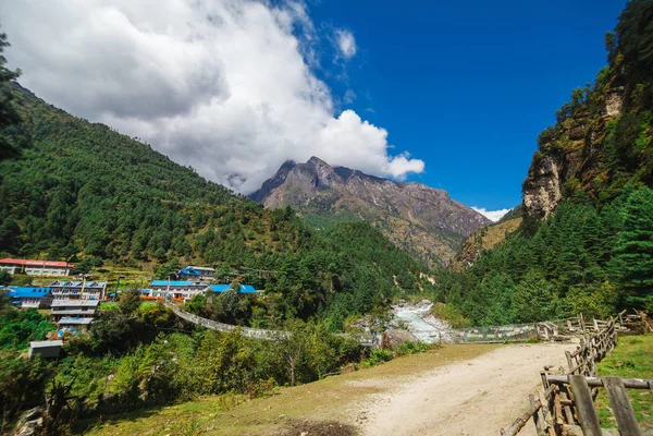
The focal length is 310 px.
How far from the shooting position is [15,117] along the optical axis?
1030 centimetres

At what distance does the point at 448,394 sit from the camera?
47.8 ft

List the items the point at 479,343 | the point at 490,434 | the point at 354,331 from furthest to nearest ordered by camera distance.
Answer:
the point at 354,331
the point at 479,343
the point at 490,434

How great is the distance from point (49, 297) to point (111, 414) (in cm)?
6331

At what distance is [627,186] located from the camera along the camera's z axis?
39.8 metres

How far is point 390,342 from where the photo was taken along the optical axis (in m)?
30.1

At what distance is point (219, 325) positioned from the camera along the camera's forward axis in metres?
53.1

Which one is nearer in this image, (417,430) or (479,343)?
(417,430)

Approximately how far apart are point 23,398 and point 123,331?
42882mm

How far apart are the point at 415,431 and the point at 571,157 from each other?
281 ft

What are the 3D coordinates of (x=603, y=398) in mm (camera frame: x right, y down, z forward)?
(9056, 5889, 10016)

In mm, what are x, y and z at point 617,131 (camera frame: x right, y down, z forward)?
(45913, -13645, 48312)

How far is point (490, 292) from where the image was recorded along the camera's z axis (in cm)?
5588

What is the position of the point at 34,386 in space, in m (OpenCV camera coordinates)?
(-12.25, 7.05, 12.84)

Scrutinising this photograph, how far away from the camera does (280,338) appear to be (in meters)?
27.4

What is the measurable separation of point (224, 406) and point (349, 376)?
30.5ft

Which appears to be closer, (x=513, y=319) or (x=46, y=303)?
(x=513, y=319)

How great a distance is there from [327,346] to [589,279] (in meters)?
33.5

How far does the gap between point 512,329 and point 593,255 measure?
19.5 m

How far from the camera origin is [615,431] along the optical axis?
5141 millimetres

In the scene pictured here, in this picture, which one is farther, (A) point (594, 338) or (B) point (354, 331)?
(B) point (354, 331)

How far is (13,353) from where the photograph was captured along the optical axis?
17.5 meters

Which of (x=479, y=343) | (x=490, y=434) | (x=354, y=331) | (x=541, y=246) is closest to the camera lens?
(x=490, y=434)
